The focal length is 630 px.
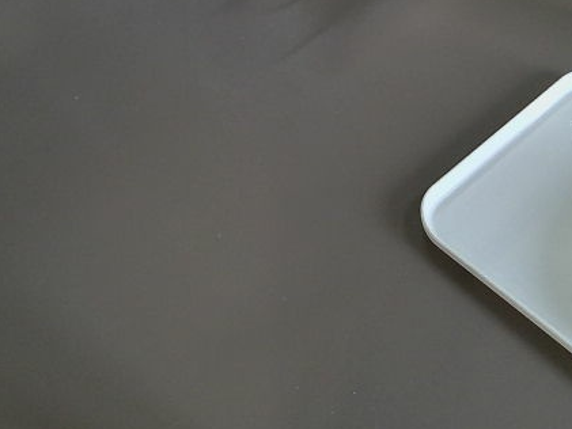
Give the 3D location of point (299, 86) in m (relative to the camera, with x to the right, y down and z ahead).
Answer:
(0.012, -0.109, 0.534)

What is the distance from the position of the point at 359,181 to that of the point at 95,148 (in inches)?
8.47

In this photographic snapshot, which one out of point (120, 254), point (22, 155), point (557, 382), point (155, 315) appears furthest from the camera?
point (22, 155)

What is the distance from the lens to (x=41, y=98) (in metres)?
0.546

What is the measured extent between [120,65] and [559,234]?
0.390m

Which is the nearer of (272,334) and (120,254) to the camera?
(272,334)

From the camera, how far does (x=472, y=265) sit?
0.418 metres

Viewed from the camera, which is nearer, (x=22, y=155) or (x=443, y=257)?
(x=443, y=257)

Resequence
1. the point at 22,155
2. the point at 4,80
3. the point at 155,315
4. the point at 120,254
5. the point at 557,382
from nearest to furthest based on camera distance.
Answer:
the point at 557,382 < the point at 155,315 < the point at 120,254 < the point at 22,155 < the point at 4,80

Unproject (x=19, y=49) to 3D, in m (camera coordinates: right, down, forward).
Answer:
(-0.250, -0.155, 0.584)

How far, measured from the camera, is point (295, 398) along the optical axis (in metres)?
0.386

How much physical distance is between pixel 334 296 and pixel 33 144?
28.3 cm

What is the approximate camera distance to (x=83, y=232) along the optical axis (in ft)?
1.523

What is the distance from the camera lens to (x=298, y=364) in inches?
15.67

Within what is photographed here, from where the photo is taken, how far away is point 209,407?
386mm

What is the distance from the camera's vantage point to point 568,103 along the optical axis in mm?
501

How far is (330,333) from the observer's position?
1.340 feet

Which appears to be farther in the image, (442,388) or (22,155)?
(22,155)

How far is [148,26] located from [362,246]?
0.309m

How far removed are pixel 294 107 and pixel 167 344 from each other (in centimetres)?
22.2

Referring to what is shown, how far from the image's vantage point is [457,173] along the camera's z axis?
0.463m

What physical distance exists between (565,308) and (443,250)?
84 millimetres

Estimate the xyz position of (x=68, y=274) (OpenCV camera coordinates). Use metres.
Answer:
(-0.154, 0.043, 0.445)
